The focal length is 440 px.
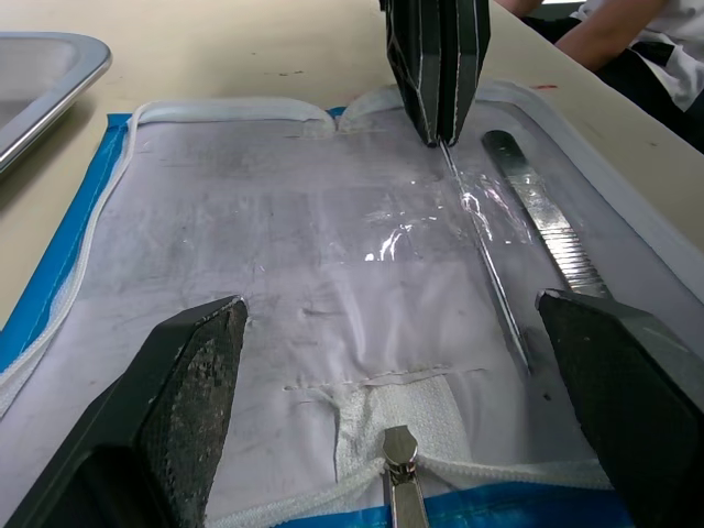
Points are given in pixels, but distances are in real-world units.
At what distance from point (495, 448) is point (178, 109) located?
0.164 m

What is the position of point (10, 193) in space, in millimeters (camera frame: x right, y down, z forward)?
(-119, -23, 149)

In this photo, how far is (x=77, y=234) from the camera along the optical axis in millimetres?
126

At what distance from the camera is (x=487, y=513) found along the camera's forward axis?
74mm

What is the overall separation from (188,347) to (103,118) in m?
0.159

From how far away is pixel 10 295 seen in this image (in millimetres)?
114

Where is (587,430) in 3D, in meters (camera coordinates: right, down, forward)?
(0.043, 0.031, 0.079)

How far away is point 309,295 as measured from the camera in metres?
0.108

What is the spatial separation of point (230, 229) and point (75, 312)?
44 millimetres

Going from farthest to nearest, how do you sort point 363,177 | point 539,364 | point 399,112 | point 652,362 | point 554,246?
1. point 399,112
2. point 363,177
3. point 554,246
4. point 539,364
5. point 652,362

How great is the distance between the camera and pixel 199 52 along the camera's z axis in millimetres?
239

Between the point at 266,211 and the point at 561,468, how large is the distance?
99 millimetres

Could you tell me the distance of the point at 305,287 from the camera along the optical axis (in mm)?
110

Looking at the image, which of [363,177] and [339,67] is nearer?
[363,177]

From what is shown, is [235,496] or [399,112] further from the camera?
[399,112]

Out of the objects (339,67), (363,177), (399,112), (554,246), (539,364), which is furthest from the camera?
(339,67)

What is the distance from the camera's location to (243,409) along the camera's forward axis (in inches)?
3.45

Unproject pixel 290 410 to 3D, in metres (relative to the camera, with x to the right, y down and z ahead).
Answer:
(-0.013, 0.030, 0.087)

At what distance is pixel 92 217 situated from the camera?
12.9 cm

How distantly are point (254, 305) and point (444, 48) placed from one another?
10.1 cm

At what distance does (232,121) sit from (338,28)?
13.5 cm

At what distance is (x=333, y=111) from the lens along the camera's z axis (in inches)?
7.13

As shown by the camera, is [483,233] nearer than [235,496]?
No
